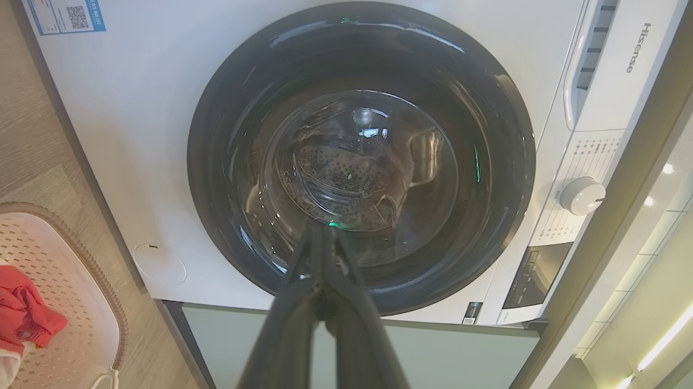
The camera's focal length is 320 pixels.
Input: How much farther than the spot at pixel column 88, row 264 is the spot at pixel column 146, row 210 from the camera, in inches? A rough figure will do. Leave out the unit.
Output: 6
Input: Looking at this photo, what's the depth of the spot at pixel column 159, row 77, in inches? A rough figure will do. Leave out the unit.
Output: 17
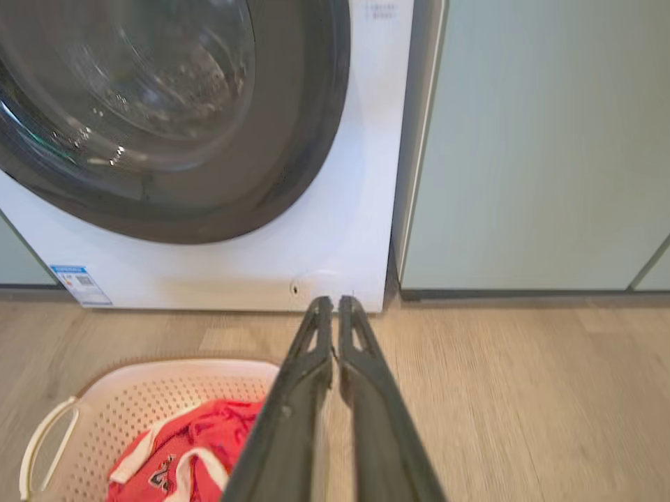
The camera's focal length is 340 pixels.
Input: How much farther than the spot at pixel column 289, row 75 is the spot at pixel column 227, row 189 from the camera, in inches? A rough figure will do. Leave out the unit.
Output: 4
Input: Looking at this photo, what's the depth of the spot at pixel column 95, row 237, in inches? A rough figure will do. Leave out the unit.
Output: 21
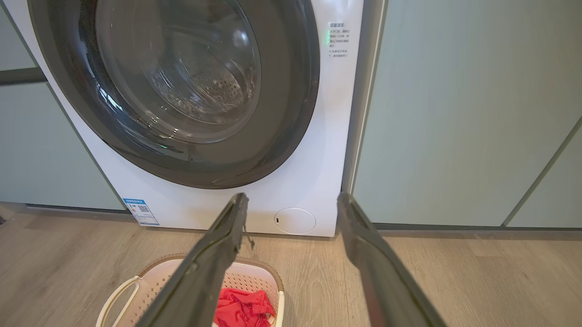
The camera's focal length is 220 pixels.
Input: Looking at this photo, what's the depth of the spot at pixel column 525, row 234, in inches? A rough figure will do. Leave out the unit.
Output: 24
